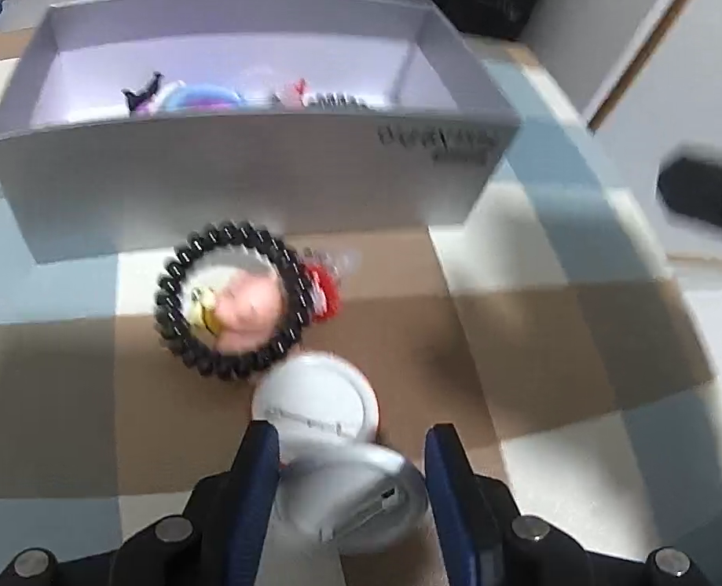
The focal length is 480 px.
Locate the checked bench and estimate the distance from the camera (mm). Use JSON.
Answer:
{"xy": [36, 382], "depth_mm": 133}

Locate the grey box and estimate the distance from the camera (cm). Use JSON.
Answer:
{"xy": [240, 178], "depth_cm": 15.5}

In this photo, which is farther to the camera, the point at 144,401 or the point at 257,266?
the point at 257,266

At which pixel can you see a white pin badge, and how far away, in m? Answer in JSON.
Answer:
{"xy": [350, 500], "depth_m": 0.117}

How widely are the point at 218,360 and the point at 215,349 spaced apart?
0.040 feet

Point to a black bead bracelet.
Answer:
(232, 312)

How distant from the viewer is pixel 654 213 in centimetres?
62.3

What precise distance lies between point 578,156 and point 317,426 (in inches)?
9.28

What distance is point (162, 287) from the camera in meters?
0.148

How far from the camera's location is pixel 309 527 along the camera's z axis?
0.117 metres

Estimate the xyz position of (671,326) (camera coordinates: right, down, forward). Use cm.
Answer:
(16.3, 1.5, 21.7)

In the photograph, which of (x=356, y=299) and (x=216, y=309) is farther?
(x=356, y=299)

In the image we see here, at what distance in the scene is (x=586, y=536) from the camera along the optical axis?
149mm

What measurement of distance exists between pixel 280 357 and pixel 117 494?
0.219 feet

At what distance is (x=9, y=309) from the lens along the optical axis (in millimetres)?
143

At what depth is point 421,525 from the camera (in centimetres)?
14.0

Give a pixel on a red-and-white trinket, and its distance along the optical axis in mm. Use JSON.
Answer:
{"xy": [324, 288], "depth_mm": 159}

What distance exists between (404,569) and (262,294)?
0.097 meters

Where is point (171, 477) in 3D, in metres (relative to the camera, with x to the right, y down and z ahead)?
(-0.057, 0.056, 0.131)

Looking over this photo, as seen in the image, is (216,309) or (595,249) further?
(595,249)

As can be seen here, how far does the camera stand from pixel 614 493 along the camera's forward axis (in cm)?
16.0

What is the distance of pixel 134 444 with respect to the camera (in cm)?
13.3
